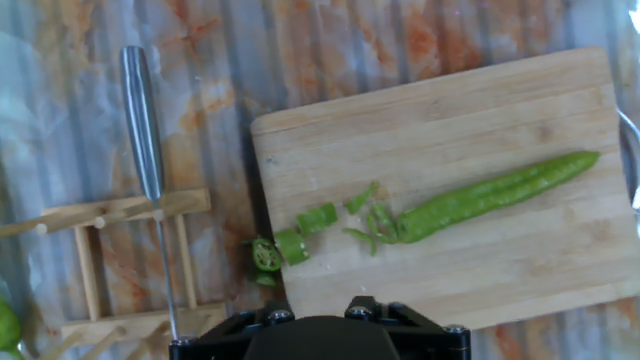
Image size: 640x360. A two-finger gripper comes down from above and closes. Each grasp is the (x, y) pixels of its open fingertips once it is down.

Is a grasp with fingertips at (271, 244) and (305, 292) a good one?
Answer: No

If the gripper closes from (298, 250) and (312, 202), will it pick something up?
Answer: No

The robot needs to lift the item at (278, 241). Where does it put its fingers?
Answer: [[289, 207], [320, 246]]

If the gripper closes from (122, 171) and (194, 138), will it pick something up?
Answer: Yes

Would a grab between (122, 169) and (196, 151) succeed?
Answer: Yes

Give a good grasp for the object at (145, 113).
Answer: [[140, 201], [187, 191]]

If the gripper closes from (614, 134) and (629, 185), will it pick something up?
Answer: No

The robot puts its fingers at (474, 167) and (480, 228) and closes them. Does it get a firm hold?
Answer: Yes

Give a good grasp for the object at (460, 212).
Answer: [[477, 169], [490, 221]]

